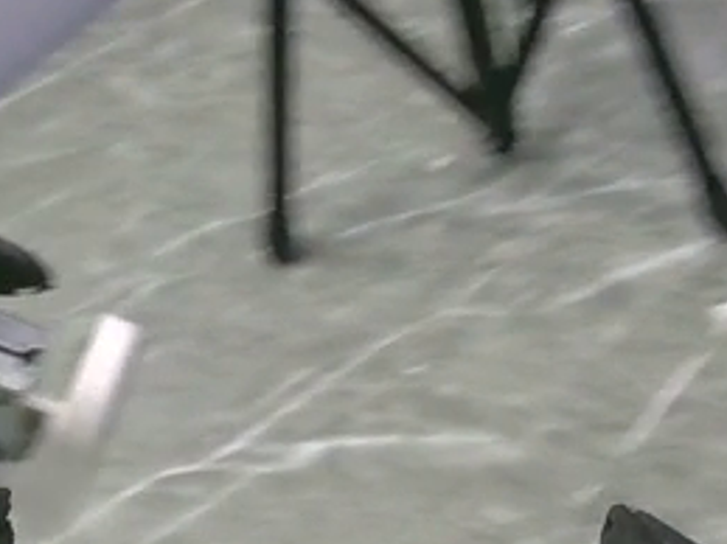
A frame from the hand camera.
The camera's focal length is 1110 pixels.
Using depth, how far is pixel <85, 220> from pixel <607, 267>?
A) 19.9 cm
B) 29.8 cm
B

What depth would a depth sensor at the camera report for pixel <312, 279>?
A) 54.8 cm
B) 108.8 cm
A

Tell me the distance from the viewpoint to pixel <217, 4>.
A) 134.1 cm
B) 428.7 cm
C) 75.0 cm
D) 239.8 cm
C

